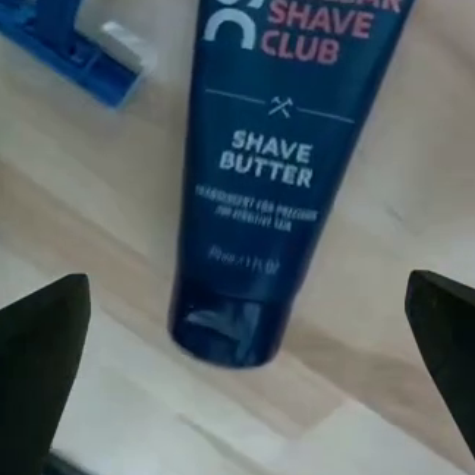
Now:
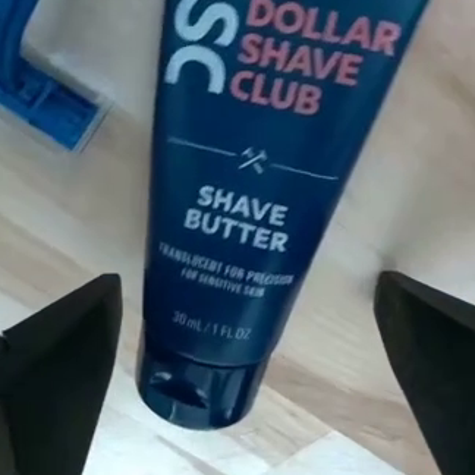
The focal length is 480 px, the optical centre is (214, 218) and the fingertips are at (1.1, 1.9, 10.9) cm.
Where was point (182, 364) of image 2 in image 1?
[216, 301]
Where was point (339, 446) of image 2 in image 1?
[357, 417]
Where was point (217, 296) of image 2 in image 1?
[249, 230]
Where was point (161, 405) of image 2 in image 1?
[197, 343]
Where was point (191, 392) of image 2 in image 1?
[224, 328]
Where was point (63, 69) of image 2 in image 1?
[112, 36]
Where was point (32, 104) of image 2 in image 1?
[84, 66]
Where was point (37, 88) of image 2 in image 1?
[88, 52]
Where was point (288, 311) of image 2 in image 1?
[311, 250]
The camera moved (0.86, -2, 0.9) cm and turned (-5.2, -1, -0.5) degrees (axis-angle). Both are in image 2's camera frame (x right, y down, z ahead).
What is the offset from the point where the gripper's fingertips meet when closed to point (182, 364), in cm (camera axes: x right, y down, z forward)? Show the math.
Same point in image 1: (216, 301)
Lens distortion: small
With the camera's turn undone = (216, 301) rotated by (5.2, 1, 0.5) degrees = (224, 257)
Parallax in y = 257 - 364 = -107 px
Pixels from centre = 257 - 218 = 39 px
Depth = (focal length · move down - pixels from centre · move ahead) / parallax = (480 · (-2) - 39 · 0.9) / (-107) = (-960 - 35.1) / (-107) = -995.1 / (-107) = 9.3 cm
Right of the camera = (x - centre x) · depth / focal length = (182 - 214) · 9.3 / 480 = -0.6 cm
Down from the camera = (y - centre y) · depth / focal length = (364 - 218) · 9.3 / 480 = 2.8 cm
From the fingertips = (right, down, depth) - fingertips = (-0.6, 2.8, 9.3) - (1.1, 1.9, 10.9) = (-1.7, 0.9, -1.6) cm
Between the fingers? yes
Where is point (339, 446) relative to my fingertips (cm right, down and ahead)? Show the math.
Same point in image 1: (357, 417)
Lens distortion: small
With the camera's turn undone = (357, 417) rotated by (5.2, 1, 0.5) degrees = (360, 370)
Parallax in y = 370 - 446 = -76 px
Pixels from centre = 370 - 218 = 152 px
Depth = (focal length · move down - pixels from centre · move ahead) / parallax = (480 · (-2) - 152 · 0.9) / (-76) = (-960 - 136.8) / (-76) = -1096.8 / (-76) = 14.4 cm
Right of the camera = (x - centre x) · depth / focal length = (339 - 214) · 14.4 / 480 = 3.8 cm
Down from the camera = (y - centre y) · depth / focal length = (446 - 218) · 14.4 / 480 = 6.8 cm
From the fingertips = (right, down, depth) - fingertips = (3.8, 6.8, 14.4) - (1.1, 1.9, 10.9) = (2.7, 4.9, 3.5) cm
Between the fingers? no
